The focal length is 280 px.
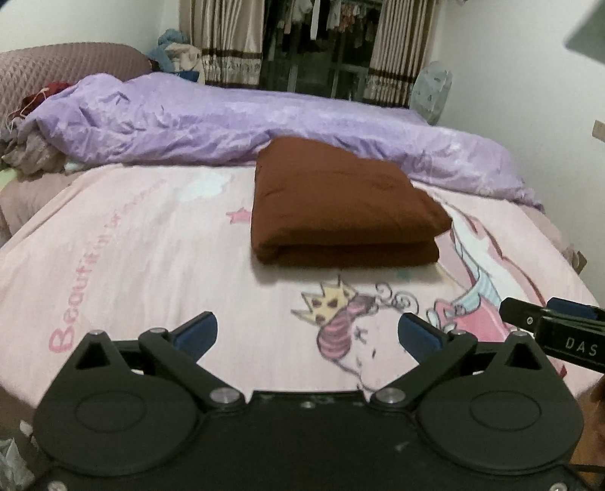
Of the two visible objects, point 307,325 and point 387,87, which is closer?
point 307,325

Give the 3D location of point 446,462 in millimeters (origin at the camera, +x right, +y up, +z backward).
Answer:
(25, -41, -36)

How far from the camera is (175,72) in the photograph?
1.89 m

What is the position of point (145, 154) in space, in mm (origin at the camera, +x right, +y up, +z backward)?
(-430, 238, -611)

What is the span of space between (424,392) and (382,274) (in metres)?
0.35

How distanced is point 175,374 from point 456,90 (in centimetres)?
269.7

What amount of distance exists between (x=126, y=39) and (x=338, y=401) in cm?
270.9

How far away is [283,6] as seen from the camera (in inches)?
87.86

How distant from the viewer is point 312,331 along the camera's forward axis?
308 millimetres

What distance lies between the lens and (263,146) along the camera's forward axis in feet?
2.26

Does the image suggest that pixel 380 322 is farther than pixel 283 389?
Yes

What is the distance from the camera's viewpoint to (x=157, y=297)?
1.000ft

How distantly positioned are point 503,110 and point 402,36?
1.28 meters

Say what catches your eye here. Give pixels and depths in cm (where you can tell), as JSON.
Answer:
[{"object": "brown garment", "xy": [342, 206], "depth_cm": 36.5}, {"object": "pink printed bedsheet", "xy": [124, 260], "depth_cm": 34.0}, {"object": "purple duvet", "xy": [212, 121]}]

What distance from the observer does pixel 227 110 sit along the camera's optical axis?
849 millimetres

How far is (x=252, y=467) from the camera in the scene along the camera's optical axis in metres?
0.04

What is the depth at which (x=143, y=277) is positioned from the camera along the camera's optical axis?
1.063 feet

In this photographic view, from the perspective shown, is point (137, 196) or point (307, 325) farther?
point (137, 196)
